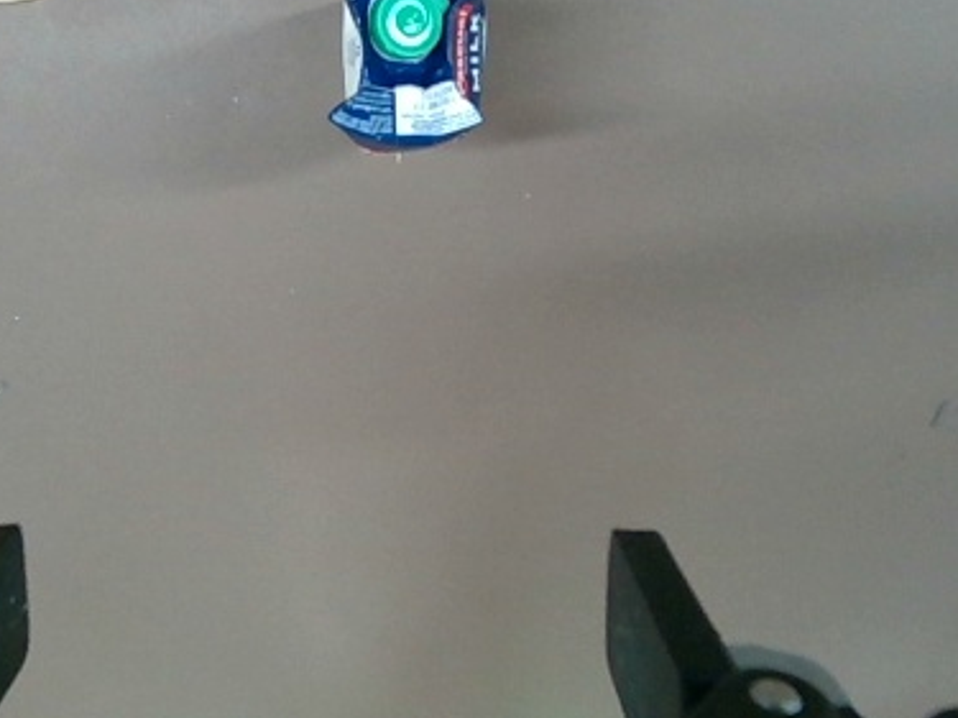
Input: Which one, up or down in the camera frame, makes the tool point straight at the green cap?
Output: up
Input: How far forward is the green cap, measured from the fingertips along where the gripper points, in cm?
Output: 26.3 cm
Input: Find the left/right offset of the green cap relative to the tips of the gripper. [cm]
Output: right 2.2 cm
